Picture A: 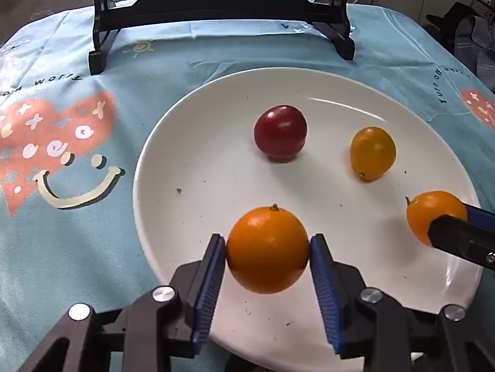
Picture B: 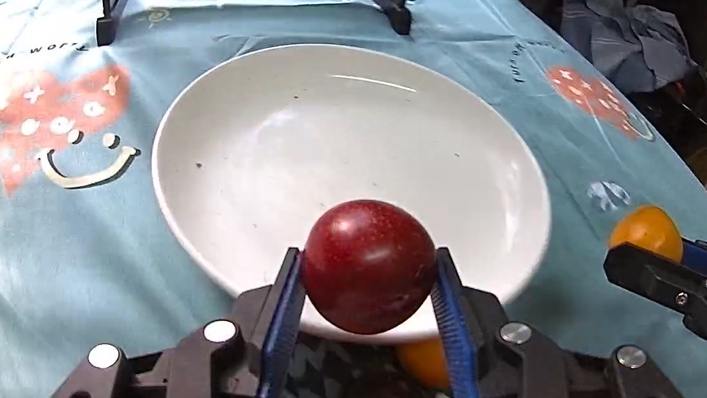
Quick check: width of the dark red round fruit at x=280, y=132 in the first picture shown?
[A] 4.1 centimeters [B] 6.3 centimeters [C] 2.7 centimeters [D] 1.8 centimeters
[A] 4.1 centimeters

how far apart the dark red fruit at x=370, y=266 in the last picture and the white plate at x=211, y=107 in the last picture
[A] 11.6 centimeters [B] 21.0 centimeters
[B] 21.0 centimeters

